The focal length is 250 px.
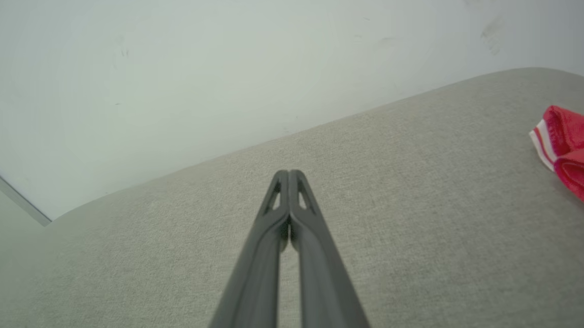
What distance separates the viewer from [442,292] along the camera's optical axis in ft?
0.536

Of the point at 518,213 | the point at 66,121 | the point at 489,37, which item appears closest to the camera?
the point at 518,213

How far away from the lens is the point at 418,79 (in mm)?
553

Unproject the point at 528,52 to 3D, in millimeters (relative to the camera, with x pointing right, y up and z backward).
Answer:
(500, 236, -510)

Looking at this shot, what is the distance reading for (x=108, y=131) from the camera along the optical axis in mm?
662

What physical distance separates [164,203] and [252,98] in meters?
0.316

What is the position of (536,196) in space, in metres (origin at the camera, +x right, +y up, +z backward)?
(0.193, -0.026, -0.193)

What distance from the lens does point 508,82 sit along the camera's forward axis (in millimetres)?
346

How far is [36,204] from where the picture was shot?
0.860 meters

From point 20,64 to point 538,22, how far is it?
1184mm

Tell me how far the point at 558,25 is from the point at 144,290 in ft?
2.768

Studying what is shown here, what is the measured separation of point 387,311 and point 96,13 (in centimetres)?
72.9

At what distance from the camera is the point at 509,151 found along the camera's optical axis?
238mm

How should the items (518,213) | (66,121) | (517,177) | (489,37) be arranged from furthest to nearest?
1. (66,121)
2. (489,37)
3. (517,177)
4. (518,213)

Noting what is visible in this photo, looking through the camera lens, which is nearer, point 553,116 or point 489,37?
point 553,116

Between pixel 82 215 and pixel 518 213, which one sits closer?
pixel 518 213

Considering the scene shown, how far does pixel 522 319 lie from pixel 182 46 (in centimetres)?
65.0

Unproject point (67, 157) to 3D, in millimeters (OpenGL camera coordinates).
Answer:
(-683, 20, -722)

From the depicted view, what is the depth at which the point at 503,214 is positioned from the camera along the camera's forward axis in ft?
0.627

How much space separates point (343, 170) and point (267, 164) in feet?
0.419

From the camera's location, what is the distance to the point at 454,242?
18.6 centimetres

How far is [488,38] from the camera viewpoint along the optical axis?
502 millimetres

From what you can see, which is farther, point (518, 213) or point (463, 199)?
point (463, 199)
